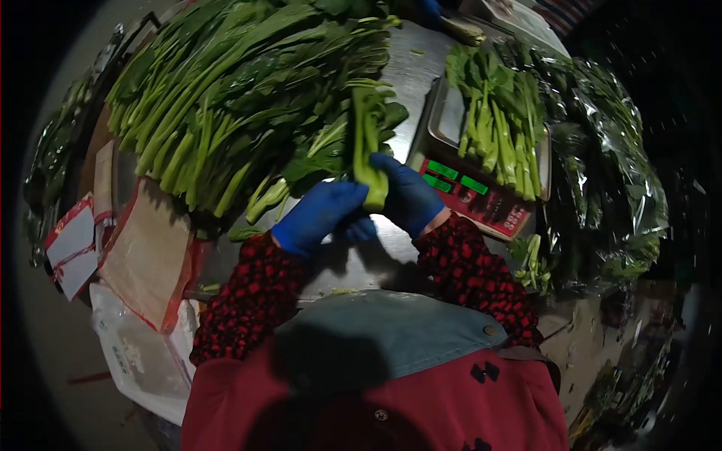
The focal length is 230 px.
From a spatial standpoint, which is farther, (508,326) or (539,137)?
(539,137)

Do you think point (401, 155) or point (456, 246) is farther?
point (401, 155)

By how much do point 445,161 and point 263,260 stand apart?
376mm

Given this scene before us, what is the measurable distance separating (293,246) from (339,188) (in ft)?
0.285

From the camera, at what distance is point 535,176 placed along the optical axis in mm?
382

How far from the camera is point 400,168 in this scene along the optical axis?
26.0 cm

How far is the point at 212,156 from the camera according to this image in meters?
0.282

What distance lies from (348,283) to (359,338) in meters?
0.259

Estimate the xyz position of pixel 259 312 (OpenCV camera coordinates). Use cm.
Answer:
(-14.1, 9.4, 25.9)

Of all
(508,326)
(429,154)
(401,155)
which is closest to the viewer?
(508,326)

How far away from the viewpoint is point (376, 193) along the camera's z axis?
0.260 meters

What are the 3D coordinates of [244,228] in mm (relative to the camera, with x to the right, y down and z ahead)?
(-260, -22, 428)

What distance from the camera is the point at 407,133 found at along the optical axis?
0.500 m

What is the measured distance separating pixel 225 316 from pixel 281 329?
3.52 inches

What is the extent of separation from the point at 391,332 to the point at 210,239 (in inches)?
17.64

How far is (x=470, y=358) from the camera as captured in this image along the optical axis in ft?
0.638

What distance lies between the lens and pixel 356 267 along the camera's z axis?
1.575 ft

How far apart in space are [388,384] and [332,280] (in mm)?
317

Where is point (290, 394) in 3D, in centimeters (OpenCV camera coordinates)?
(-6.8, 13.4, 15.8)

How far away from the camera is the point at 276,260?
0.253 meters

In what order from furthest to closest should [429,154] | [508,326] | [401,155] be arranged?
[401,155] → [429,154] → [508,326]

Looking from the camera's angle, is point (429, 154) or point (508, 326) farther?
point (429, 154)

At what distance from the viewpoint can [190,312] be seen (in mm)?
414
